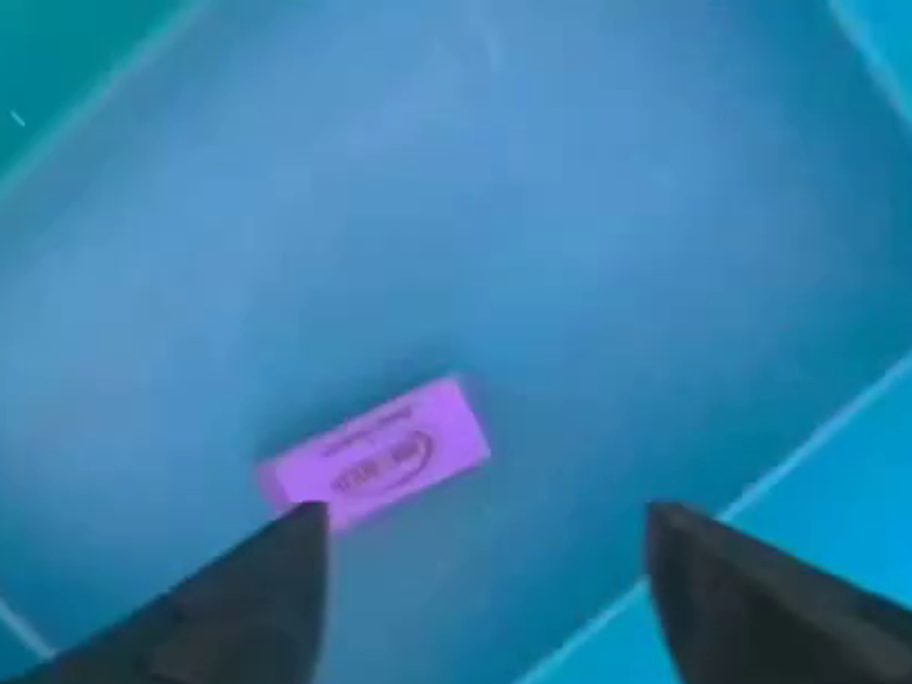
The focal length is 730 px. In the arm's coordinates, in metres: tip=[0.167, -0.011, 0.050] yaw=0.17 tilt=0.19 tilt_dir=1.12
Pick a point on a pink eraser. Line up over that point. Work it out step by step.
Pink eraser: at (361, 467)
Where the gripper would land: (444, 452)
Gap right in the image ≈ -0.019 m
Gap up in the image ≈ -0.003 m
Image right, in the arm's axes = (cos(yaw), sin(yaw)) = (cos(0.17), sin(0.17)) = (0.986, 0.169)
Image up, in the arm's axes = (-sin(yaw), cos(yaw)) = (-0.169, 0.986)
Move = gap right · image right + gap up · image up = -0.019 · (0.986, 0.169) + (-0.003) · (-0.169, 0.986) = (-0.018, -0.006) m
Target = tip + move = (0.167, -0.011) + (-0.018, -0.006) = (0.149, -0.017) m
Length of the move = √((-0.018)² + (-0.006)²) = 0.019 m
Lined up to begin with (within 0.02 m)? 0.019 < 0.02, so yes
